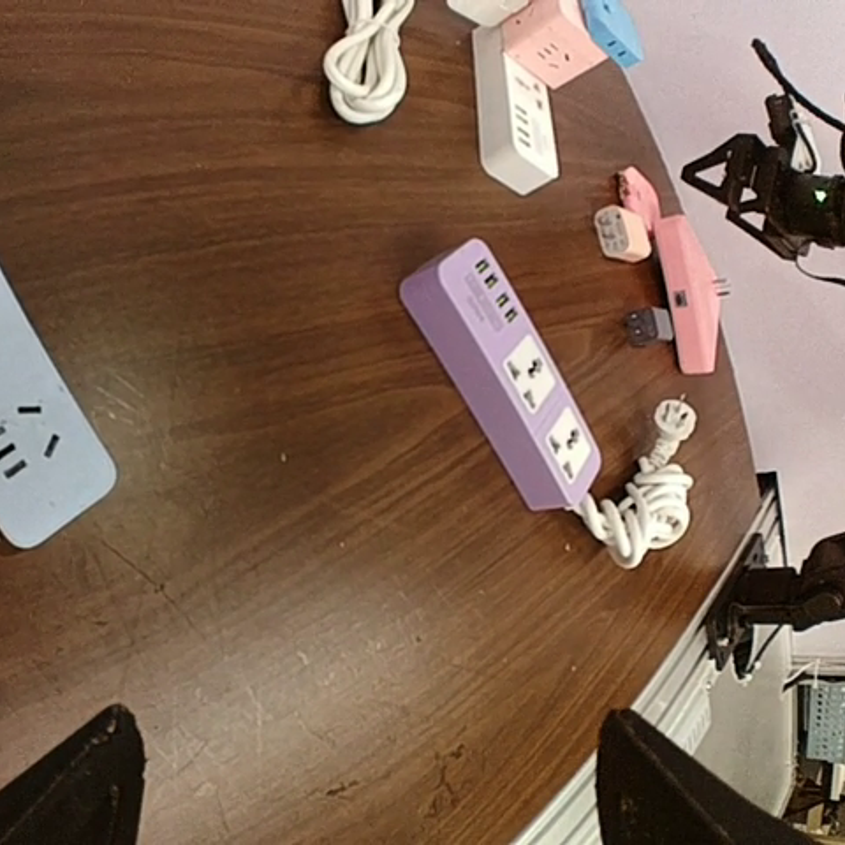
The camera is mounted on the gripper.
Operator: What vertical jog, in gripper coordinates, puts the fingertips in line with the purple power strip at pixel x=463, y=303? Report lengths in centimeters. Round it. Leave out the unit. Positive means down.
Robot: -3
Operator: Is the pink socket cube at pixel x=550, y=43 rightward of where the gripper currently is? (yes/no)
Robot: Yes
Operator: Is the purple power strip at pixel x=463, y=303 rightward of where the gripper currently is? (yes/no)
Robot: Yes
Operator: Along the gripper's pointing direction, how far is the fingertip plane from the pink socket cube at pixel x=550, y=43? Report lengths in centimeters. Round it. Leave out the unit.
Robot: 37
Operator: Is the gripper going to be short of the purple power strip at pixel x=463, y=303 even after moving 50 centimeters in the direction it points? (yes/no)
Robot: No
